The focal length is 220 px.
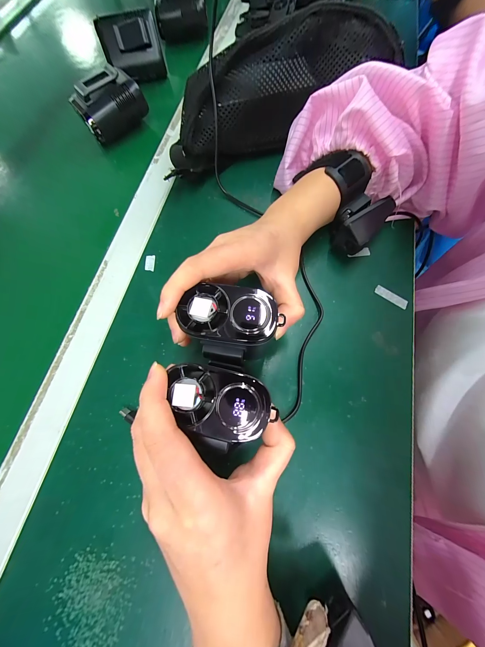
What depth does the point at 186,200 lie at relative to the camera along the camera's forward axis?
279 mm

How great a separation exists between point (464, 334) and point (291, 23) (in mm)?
330

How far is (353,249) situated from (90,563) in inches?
13.66

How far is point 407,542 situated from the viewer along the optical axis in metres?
0.178

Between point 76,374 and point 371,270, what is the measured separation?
319mm

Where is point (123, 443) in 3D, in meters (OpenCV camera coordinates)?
(-0.105, 0.105, 0.196)

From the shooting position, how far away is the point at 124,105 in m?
0.287

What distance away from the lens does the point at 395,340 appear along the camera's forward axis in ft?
0.715

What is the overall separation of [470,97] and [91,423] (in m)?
0.402

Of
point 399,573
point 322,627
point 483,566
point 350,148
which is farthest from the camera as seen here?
point 350,148

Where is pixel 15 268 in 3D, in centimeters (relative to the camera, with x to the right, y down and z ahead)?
(-93.2, -22.7, 91.7)

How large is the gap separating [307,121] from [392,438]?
0.309 m

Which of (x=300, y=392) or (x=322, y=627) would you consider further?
(x=300, y=392)

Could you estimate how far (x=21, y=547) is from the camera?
0.578 ft

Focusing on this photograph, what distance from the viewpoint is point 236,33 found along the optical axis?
383mm

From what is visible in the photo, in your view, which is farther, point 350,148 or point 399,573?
point 350,148

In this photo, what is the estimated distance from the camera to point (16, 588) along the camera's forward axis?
168 millimetres

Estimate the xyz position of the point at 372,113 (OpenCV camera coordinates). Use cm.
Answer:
(10.9, -17.5, 18.6)

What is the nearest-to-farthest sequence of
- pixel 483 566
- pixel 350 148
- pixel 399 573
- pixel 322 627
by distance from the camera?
pixel 322 627 → pixel 483 566 → pixel 399 573 → pixel 350 148

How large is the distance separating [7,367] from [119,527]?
3.601 ft

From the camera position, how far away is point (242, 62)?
0.755 ft

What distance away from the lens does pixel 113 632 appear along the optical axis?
0.159 metres
